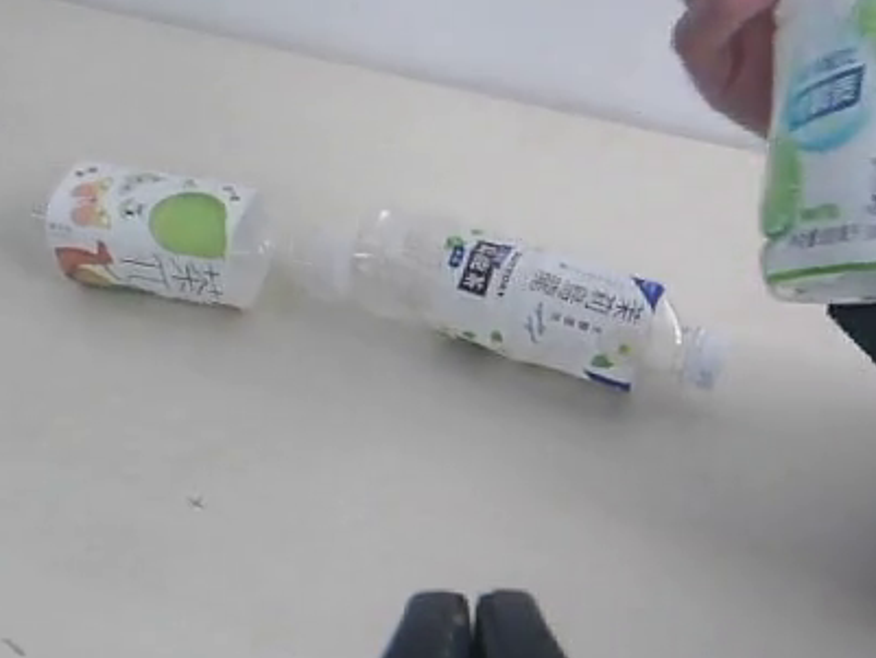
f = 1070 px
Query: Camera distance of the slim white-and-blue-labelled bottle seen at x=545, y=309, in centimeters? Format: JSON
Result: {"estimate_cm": 56.5}
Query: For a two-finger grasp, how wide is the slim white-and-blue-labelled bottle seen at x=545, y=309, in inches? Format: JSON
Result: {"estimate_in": 2.3}
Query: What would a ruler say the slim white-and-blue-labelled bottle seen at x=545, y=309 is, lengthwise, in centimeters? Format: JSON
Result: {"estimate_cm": 24.3}
